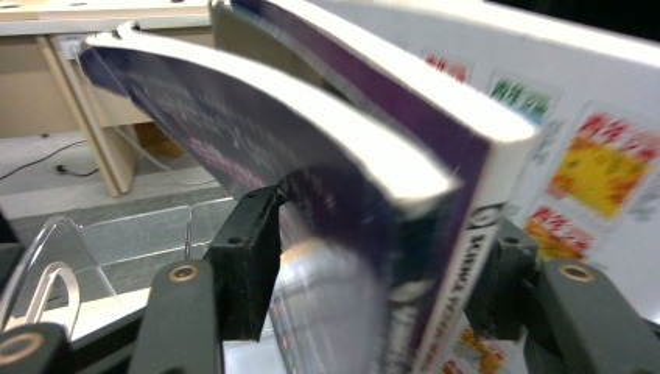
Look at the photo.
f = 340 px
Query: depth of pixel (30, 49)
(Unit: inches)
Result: Looks like 43.3 in.
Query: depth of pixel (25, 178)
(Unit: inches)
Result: Looks like 62.6 in.
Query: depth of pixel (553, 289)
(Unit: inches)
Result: Looks like 2.4 in.
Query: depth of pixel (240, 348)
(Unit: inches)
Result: Looks like 11.6 in.
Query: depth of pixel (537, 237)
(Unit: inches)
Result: Looks like 5.1 in.
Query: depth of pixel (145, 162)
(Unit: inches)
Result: Looks like 67.8 in.
